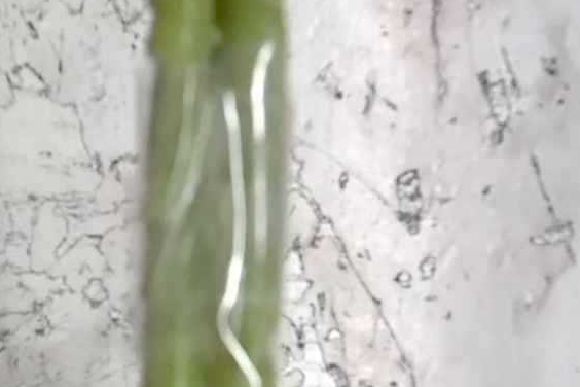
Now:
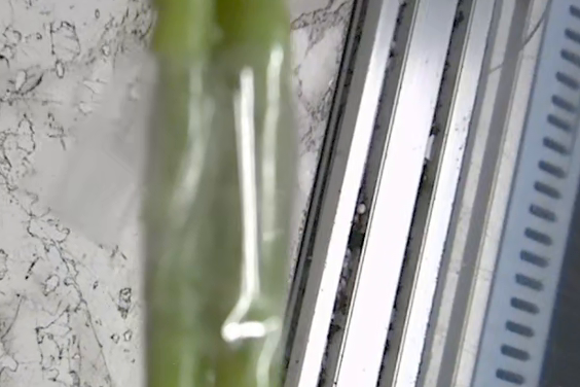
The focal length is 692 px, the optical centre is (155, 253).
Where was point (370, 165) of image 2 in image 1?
out of view
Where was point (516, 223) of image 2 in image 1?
out of view
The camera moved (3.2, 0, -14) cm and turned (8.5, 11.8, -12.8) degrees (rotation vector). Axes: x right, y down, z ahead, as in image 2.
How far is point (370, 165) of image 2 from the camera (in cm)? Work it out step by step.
Same point in image 1: out of view, so can't triangulate
Depth by eye ≈ 31.2 cm
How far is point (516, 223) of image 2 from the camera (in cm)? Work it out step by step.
Same point in image 1: out of view, so can't triangulate
Depth by eye ≈ 33.1 cm
